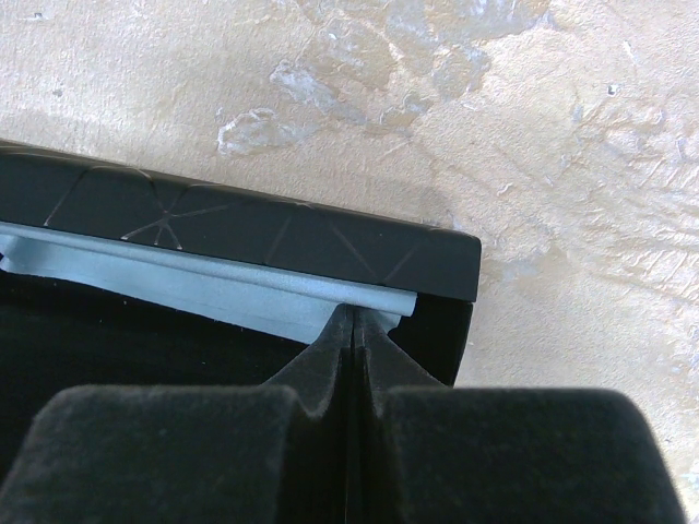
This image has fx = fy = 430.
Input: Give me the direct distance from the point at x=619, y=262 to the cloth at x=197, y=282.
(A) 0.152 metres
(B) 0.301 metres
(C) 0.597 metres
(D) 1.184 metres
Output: (A) 0.152 metres
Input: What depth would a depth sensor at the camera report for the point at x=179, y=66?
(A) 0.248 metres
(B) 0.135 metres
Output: (B) 0.135 metres
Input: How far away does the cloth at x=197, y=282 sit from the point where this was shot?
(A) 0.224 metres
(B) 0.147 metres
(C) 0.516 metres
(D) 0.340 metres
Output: (B) 0.147 metres
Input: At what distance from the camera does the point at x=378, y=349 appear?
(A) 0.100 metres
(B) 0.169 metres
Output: (A) 0.100 metres
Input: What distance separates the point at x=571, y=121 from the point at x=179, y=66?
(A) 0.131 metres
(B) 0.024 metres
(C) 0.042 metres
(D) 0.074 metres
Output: (A) 0.131 metres
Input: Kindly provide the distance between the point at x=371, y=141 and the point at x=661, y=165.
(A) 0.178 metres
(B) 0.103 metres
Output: (B) 0.103 metres
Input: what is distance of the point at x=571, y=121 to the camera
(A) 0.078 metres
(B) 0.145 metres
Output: (B) 0.145 metres
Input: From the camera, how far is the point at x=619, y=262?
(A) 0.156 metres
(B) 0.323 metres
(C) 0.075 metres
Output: (A) 0.156 metres
